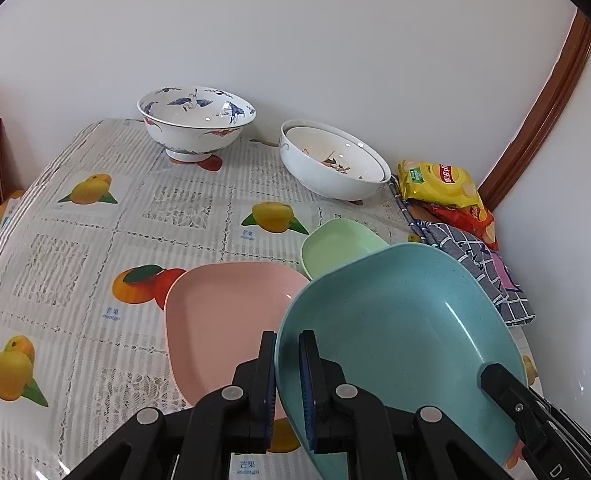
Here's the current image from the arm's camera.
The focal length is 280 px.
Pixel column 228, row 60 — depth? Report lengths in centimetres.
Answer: That's 40 cm.
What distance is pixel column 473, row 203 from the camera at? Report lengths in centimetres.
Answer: Approximately 47 cm.
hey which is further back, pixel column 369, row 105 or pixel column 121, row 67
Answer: Pixel column 369, row 105 is farther.
